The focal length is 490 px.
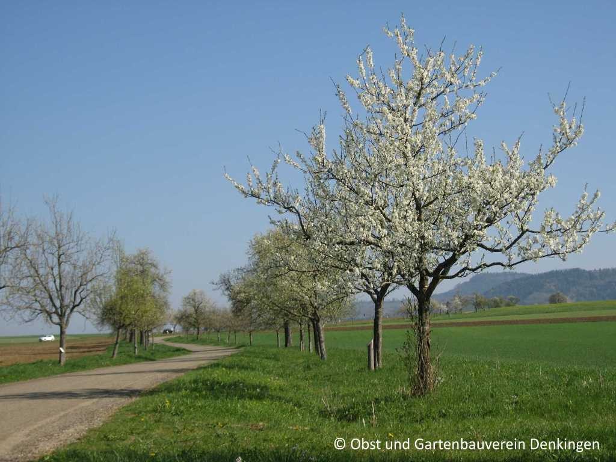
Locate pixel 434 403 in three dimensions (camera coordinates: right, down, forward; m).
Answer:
(3.24, 4.40, 12.61)

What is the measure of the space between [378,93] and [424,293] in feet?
21.2

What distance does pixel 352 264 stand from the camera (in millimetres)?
15188

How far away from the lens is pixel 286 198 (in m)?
16.6

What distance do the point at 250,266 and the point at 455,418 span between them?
43226 mm

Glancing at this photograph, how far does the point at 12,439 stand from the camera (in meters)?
11.7

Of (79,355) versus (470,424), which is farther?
(79,355)

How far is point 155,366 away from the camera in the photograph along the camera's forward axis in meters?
35.0

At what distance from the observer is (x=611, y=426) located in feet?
29.6

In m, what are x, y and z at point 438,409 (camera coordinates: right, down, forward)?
(3.18, 4.37, 12.05)

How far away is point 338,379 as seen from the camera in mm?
19984

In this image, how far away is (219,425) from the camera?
11.6 m

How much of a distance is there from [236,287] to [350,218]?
120 ft

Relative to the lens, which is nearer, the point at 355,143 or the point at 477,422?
the point at 477,422

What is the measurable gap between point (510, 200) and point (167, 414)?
35.7 ft

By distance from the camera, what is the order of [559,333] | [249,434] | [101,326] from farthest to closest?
[559,333] → [101,326] → [249,434]

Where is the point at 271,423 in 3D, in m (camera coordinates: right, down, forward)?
(-0.86, 4.55, 11.64)

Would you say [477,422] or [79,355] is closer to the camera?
[477,422]

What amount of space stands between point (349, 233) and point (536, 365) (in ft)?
35.3

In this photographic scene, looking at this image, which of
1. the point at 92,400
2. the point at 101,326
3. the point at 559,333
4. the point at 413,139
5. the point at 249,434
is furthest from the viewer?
the point at 559,333

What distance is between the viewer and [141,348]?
68.6 m

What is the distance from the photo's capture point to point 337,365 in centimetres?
2502

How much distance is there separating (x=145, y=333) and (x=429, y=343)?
6143cm
